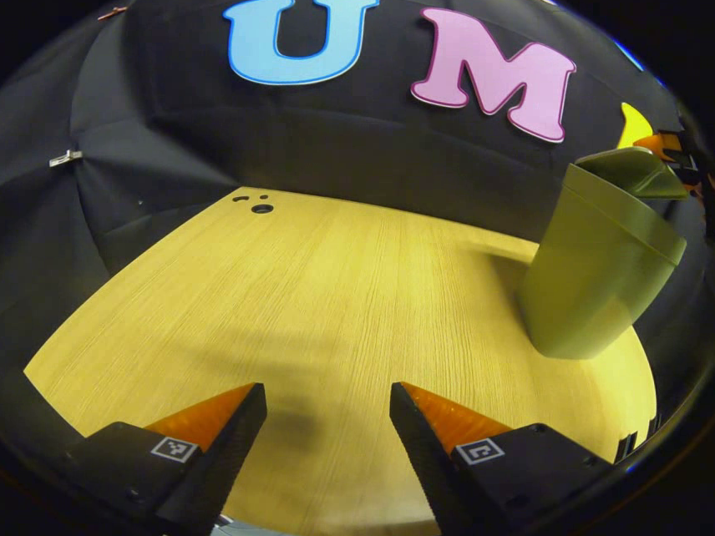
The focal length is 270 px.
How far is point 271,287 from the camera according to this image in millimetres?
373

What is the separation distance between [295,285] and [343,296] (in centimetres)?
7.4

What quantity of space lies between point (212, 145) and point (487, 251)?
72.6 cm

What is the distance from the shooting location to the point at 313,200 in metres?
0.66

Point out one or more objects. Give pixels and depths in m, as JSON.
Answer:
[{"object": "light wooden table", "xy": [309, 313], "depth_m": 0.342}]

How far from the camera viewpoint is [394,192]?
60.1 centimetres

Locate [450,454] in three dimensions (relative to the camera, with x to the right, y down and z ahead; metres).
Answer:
(0.038, 0.079, 0.073)

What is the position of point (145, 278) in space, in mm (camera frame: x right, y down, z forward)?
(-341, 19, 335)

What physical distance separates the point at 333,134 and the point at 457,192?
315 millimetres

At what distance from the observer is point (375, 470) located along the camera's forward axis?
0.18 metres

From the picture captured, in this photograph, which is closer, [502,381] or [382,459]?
[382,459]

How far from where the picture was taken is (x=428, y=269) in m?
0.47

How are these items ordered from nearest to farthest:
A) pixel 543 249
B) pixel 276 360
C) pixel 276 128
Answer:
pixel 276 360 → pixel 543 249 → pixel 276 128

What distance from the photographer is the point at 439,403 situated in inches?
4.66

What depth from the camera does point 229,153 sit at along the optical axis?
1.807ft

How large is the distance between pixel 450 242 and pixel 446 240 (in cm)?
1.1

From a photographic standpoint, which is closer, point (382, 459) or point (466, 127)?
point (382, 459)

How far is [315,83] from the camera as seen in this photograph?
41.8cm
